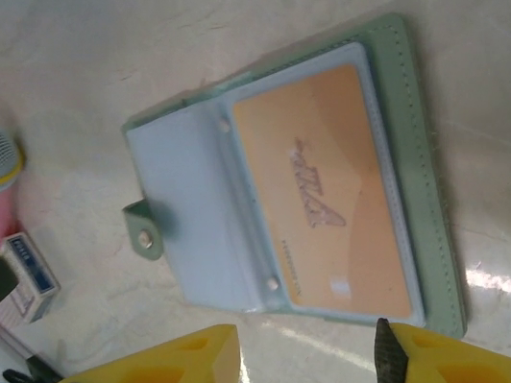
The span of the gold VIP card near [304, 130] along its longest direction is nine centimetres.
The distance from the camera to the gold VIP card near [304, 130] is thirteen centimetres.
